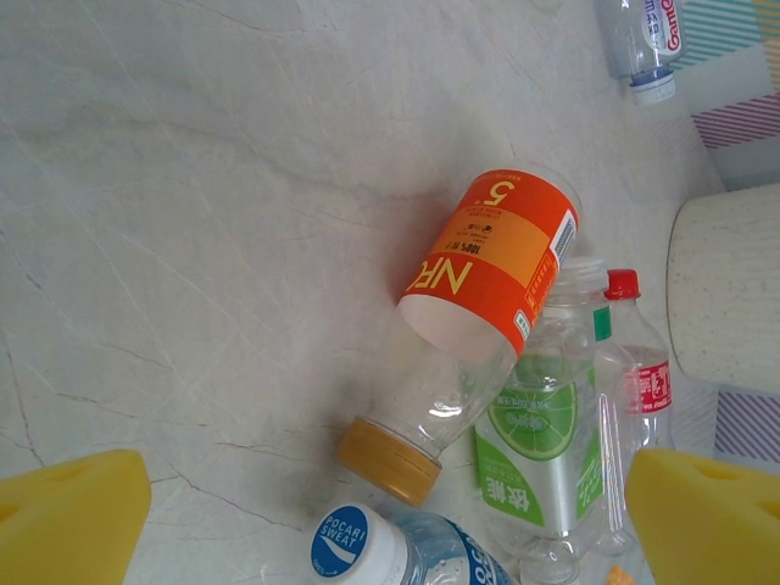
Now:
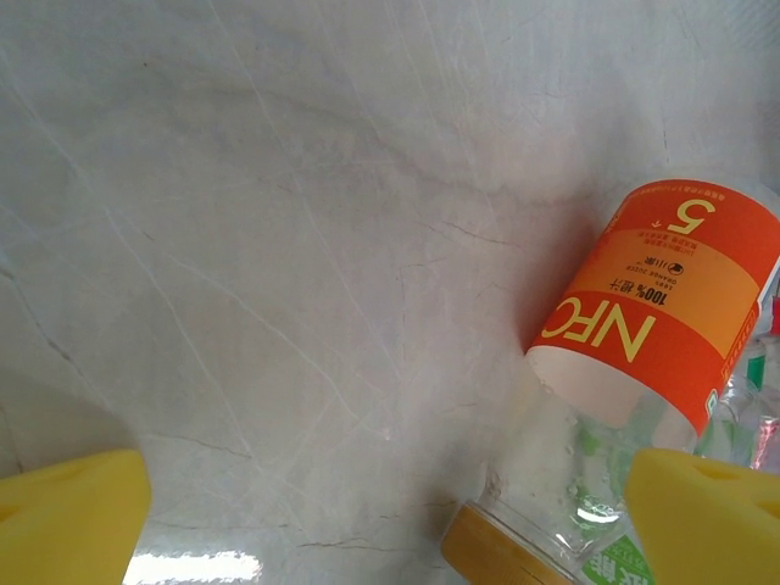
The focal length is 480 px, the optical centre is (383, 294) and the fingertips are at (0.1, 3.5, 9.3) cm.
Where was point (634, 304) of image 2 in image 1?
[459, 256]
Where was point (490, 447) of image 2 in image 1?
[373, 380]
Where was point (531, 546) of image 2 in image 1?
[402, 438]
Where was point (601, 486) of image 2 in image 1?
[450, 391]
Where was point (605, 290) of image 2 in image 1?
[442, 251]
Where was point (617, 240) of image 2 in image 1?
[454, 217]
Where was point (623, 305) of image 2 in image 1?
[452, 258]
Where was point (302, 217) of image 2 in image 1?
[200, 203]
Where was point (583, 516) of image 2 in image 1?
[440, 415]
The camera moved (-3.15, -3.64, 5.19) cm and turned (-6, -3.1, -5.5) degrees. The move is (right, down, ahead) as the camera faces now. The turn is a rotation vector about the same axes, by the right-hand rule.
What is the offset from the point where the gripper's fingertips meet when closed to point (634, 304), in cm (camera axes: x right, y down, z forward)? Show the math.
In image 1: (459, 256)
Lens distortion: small
Without the rotation = (459, 256) rotated by (6, 3.1, 5.5) degrees = (493, 213)
Parallax in x = 493 - 634 = -141 px
Pixels from centre = 493 - 383 = 110 px
Depth = (focal length * move right - pixels from centre * move ahead) / parallax = (480 * (-3.15) - 110 * 5.19) / (-141) = (-1512 - 570.9) / (-141) = -2082.9 / (-141) = 14.8 cm
Right of the camera = (x - centre x) * depth / focal length = (634 - 383) * 14.8 / 480 = 7.7 cm
Down from the camera = (y - centre y) * depth / focal length = (304 - 294) * 14.8 / 480 = 0.3 cm
Offset = (right, down, depth) - fingertips = (7.7, 0.3, 14.8) - (0.1, 3.5, 9.3) = (7.6, -3.2, 5.5) cm
Between the fingers? no
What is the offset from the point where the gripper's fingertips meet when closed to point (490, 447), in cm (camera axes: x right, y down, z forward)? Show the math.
In image 1: (373, 380)
Lens distortion: small
Without the rotation = (373, 380) rotated by (6, 3.1, 5.5) degrees = (393, 329)
Parallax in y = 329 - 447 = -118 px
Pixels from centre = 329 - 294 = 35 px
Depth = (focal length * move down - pixels from centre * move ahead) / parallax = (480 * (-3.64) - 35 * 5.19) / (-118) = (-1747.2 - 181.65) / (-118) = -1928.85 / (-118) = 16.3 cm
Right of the camera = (x - centre x) * depth / focal length = (490 - 383) * 16.3 / 480 = 3.6 cm
Down from the camera = (y - centre y) * depth / focal length = (447 - 294) * 16.3 / 480 = 5.2 cm
Offset = (right, down, depth) - fingertips = (3.6, 5.2, 16.3) - (0.1, 3.5, 9.3) = (3.5, 1.7, 7.0) cm
Between the fingers? no
